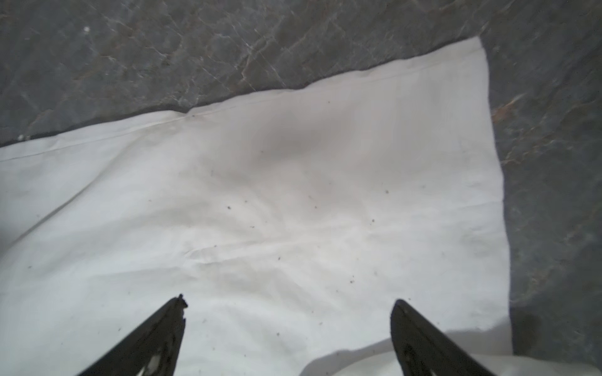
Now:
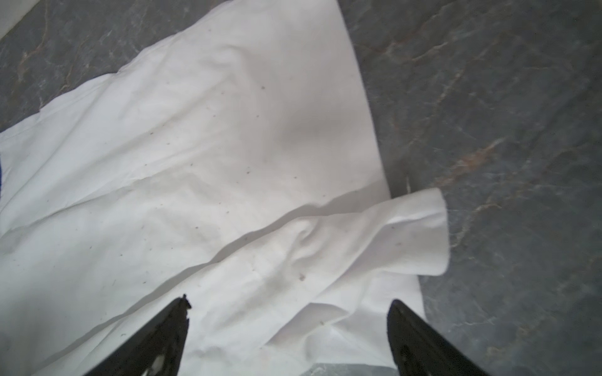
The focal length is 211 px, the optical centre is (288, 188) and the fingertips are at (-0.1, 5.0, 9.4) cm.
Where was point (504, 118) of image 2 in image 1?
[524, 73]
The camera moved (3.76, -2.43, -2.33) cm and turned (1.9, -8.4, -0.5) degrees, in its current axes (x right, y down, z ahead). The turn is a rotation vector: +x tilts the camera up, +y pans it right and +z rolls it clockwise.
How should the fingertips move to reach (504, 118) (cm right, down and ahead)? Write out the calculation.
Match in image 1: (524, 73)
Lens distortion: small
Corrected for the turn = (524, 73) rotated by (-1.9, 8.4, 0.5) degrees = (603, 62)
Parallax in x = 603 − 504 = 99 px
Pixels from centre = 603 − 288 = 315 px
Depth = (focal length × move right − pixels from centre × move ahead) ÷ parallax = (211 × 3.76 − 315 × (-2.33)) ÷ 99 = (793.36 − (-733.95)) ÷ 99 = 1527.31 ÷ 99 = 15.4 cm
Right of the camera ≈ 15.8 cm
Down from the camera ≈ -4.8 cm
Offset = (right, down, depth) − fingertips = (15.8, -4.8, 15.4) − (-0.1, 5.0, 9.4) = (15.9, -9.8, 6.0) cm
Would closing now pinch that exact spot? no
